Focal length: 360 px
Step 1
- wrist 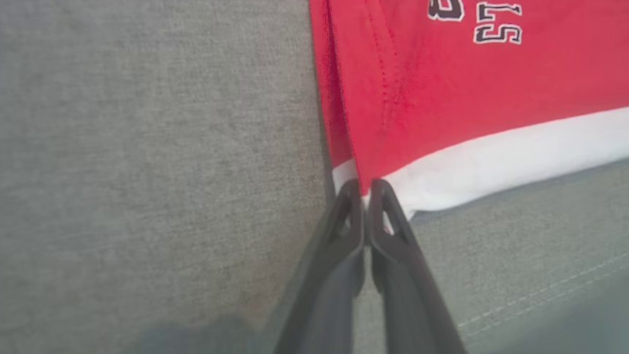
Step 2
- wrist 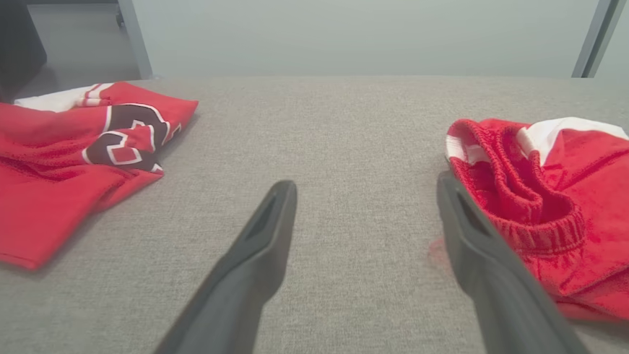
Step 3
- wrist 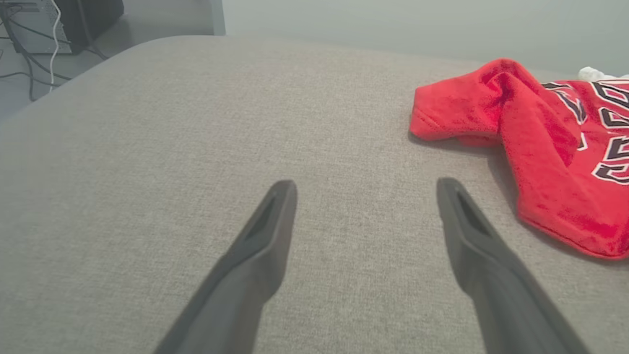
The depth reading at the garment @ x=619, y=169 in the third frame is 217 mm.
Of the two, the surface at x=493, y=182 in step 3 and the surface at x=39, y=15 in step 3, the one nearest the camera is the surface at x=493, y=182 in step 3.
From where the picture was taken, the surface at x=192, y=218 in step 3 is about 235 mm away.
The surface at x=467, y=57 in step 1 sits 127 mm from the camera.
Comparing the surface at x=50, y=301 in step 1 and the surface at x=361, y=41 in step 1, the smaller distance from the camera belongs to the surface at x=50, y=301 in step 1.
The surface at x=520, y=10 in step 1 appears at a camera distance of 137 mm.
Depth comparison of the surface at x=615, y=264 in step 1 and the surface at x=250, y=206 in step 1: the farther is the surface at x=615, y=264 in step 1.
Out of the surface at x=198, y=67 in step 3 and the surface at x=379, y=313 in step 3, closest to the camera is the surface at x=379, y=313 in step 3.
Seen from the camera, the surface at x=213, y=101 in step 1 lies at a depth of 109 mm.
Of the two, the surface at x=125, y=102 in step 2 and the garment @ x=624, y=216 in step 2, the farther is the surface at x=125, y=102 in step 2.
